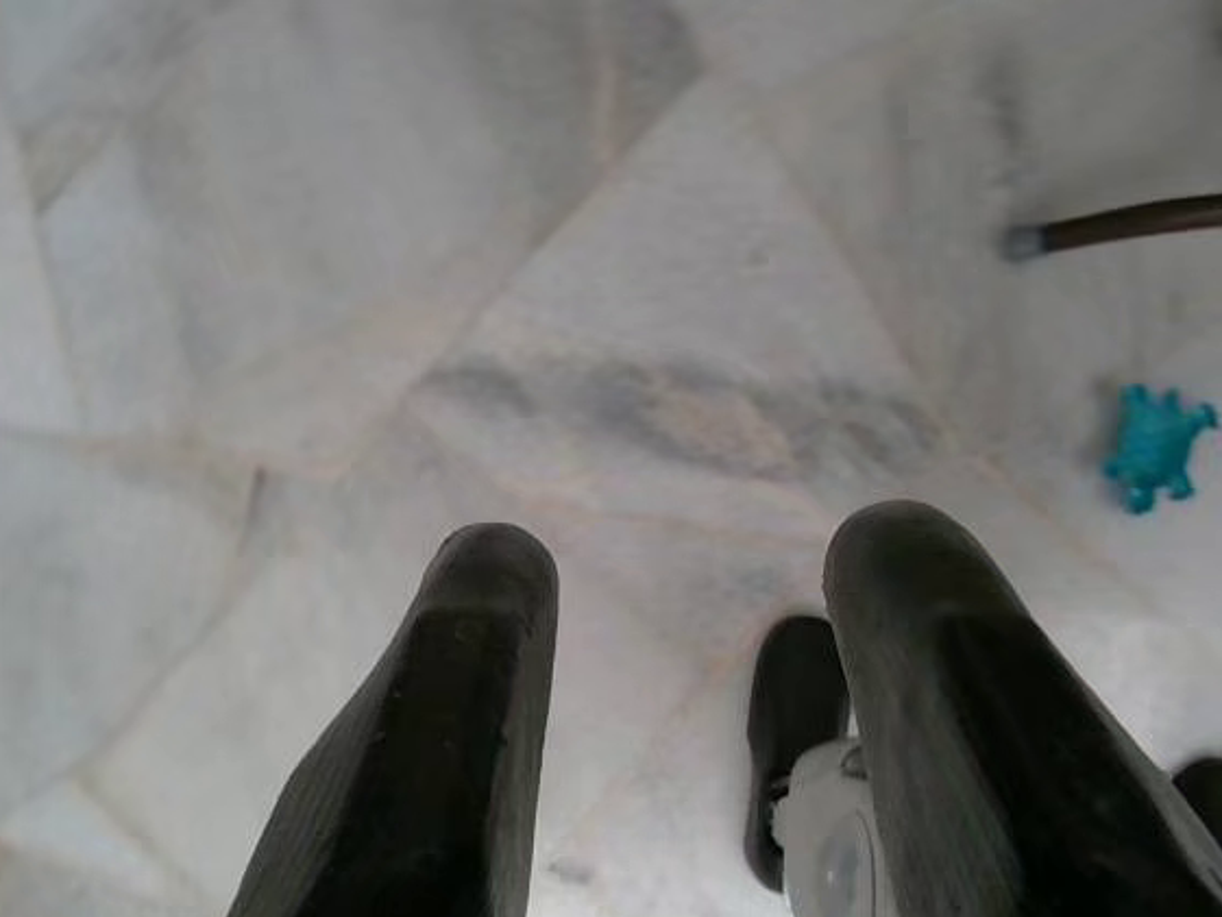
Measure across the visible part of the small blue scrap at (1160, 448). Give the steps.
Physical size ~ 8.7 cm
Endpoints: (1146, 509), (1174, 391)
Size in the image = sqrt((1174 - 1146)**2 + (509 - 391)**2) = 121 px
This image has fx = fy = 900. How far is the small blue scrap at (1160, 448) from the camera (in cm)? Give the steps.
Distance = focal length * physical size / size in the image = 900 * 8.7 / 121 = 64.7 cm
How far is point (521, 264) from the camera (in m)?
0.659
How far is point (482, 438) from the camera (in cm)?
65.5
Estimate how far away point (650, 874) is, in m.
0.636
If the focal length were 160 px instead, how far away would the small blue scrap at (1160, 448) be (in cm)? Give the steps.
Distance = focal length * physical size / size in the image = 160 * 8.7 / 121 = 11.5 cm
